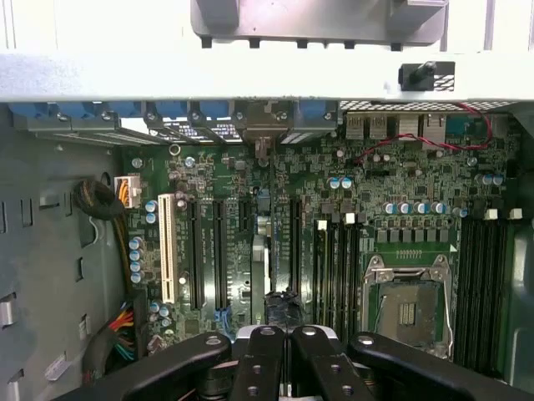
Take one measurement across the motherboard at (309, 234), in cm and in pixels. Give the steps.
Actual span: about 27.9 cm
Endpoints: (129, 231), (469, 238)
Span in pixels = sqrt((469 - 129)^2 + (238 - 231)^2) = 340 px
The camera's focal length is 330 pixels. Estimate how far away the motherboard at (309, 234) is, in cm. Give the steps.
Depth = focal length * actual span / span in pixels = 330 * 27.9 / 340 = 27.1 cm
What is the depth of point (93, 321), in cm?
22.4
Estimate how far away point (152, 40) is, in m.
0.266
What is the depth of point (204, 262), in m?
0.269
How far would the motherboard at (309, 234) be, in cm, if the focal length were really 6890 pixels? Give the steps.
Depth = focal length * actual span / span in pixels = 6890 * 27.9 / 340 = 565.4 cm
